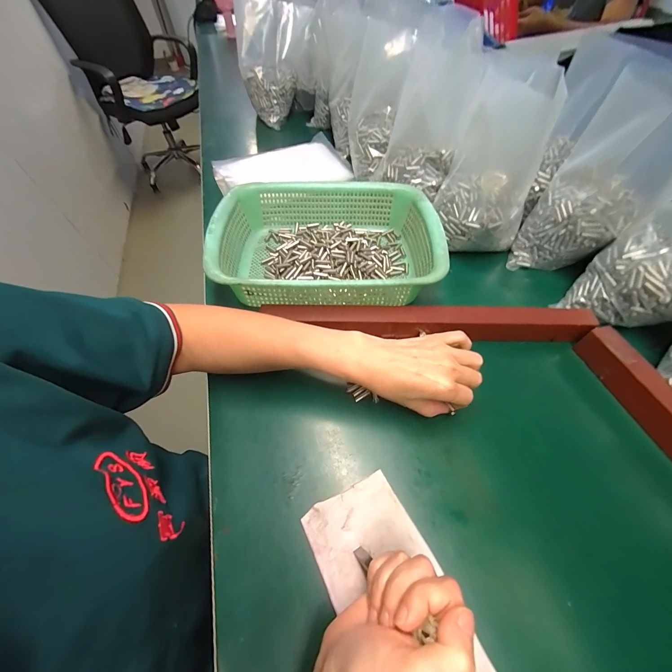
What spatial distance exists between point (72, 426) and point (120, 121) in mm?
2172

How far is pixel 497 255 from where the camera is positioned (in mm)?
479

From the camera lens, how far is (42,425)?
16.7cm

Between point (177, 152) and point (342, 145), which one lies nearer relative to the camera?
point (342, 145)

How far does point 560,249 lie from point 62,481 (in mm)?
554

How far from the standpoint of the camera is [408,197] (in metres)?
0.461

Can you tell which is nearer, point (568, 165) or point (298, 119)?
point (568, 165)

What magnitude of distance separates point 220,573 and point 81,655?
0.140m

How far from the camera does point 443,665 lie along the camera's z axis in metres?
0.148

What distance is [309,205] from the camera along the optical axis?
480mm

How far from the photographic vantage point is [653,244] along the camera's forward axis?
0.346 m

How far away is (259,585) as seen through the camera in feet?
0.816

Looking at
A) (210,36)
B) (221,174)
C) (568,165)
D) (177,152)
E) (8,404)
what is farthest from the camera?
(177,152)

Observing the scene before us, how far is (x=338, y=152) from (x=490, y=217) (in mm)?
408

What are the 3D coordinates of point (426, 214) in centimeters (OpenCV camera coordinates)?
(12.7, -17.1, 42.5)

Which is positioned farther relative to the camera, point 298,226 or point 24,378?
point 298,226

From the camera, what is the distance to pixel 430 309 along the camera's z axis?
367mm

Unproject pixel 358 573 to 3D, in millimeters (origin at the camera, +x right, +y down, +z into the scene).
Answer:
(18, 196, 250)

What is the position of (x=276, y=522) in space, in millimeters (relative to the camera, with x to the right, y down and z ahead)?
(-53, 168, 272)

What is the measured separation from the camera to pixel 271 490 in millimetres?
288

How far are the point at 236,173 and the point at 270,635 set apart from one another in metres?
0.673

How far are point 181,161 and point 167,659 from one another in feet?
8.083

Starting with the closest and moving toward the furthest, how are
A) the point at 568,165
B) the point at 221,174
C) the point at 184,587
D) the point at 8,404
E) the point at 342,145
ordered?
the point at 8,404 < the point at 184,587 < the point at 568,165 < the point at 221,174 < the point at 342,145
